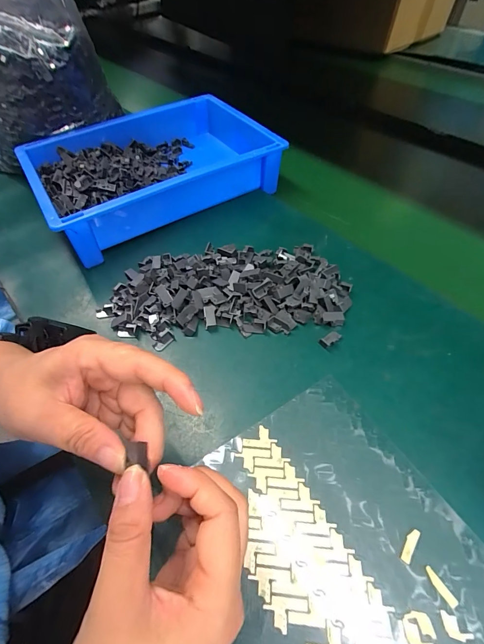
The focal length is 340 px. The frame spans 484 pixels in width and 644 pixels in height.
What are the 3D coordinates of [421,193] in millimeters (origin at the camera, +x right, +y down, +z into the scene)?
(306, -222, 586)

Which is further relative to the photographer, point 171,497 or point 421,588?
point 421,588

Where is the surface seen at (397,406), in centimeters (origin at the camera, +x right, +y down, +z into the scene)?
(12.8, 6.9, 29.0)

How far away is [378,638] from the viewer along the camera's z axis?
211mm

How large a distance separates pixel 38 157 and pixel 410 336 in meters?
0.508

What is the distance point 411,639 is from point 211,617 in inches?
5.79

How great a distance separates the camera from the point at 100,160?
17.50 inches

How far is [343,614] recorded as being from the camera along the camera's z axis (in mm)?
217

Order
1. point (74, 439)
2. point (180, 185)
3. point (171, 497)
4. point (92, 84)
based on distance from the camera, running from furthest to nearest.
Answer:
point (92, 84) → point (180, 185) → point (171, 497) → point (74, 439)

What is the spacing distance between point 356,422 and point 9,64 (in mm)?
538

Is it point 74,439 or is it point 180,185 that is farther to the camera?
point 180,185

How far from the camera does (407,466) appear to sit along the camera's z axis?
0.860ft

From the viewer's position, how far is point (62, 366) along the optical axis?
7.00 inches

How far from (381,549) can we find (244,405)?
0.132 m

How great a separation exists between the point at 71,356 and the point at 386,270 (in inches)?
12.62

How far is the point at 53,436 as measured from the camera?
168 millimetres

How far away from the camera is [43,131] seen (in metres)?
0.436

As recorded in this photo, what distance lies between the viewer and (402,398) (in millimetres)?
293

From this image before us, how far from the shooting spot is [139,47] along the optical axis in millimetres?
885

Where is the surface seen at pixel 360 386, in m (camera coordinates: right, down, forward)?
(0.101, 0.055, 0.300)

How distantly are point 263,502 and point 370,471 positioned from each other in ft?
0.272

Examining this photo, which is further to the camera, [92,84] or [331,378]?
[92,84]

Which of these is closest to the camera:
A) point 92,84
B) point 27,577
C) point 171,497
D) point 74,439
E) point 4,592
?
point 74,439
